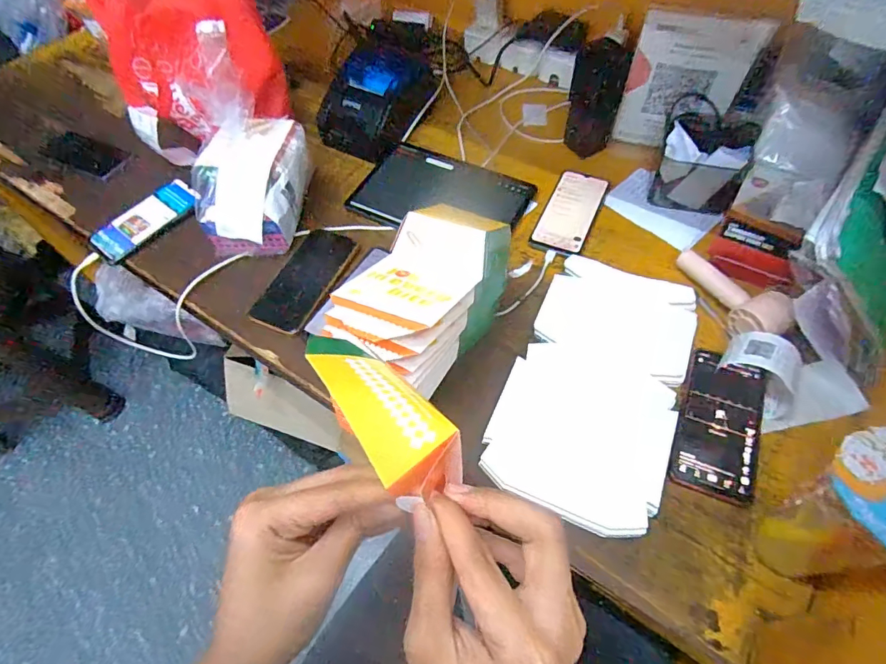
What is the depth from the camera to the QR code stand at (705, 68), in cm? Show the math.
Edges: (695, 13), (656, 147)
True size across the view ≈ 19.7 cm
Size in pixels = sqrt((695 - 656)^2 + (147 - 13)^2) = 140 px
Focal length ≈ 470 px
Depth = focal length * true size / size in pixels = 470 * 19.7 / 140 = 66.1 cm
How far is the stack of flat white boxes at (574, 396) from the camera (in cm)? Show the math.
Edges: (636, 275), (567, 521)
True size across the view ≈ 29.6 cm
Size in pixels = sqrt((636 - 567)^2 + (521 - 275)^2) = 255 px
Depth = focal length * true size / size in pixels = 470 * 29.6 / 255 = 54.6 cm
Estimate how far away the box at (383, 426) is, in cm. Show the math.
Edges: (337, 339), (441, 492)
True size across the view ≈ 10.4 cm
Size in pixels = sqrt((441 - 337)^2 + (492 - 339)^2) = 185 px
Depth = focal length * true size / size in pixels = 470 * 10.4 / 185 = 26.4 cm
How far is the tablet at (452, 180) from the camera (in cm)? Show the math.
Edges: (368, 174), (518, 222)
True size across the view ≈ 24.0 cm
Size in pixels = sqrt((518 - 368)^2 + (222 - 174)^2) = 157 px
Depth = focal length * true size / size in pixels = 470 * 24.0 / 157 = 71.8 cm
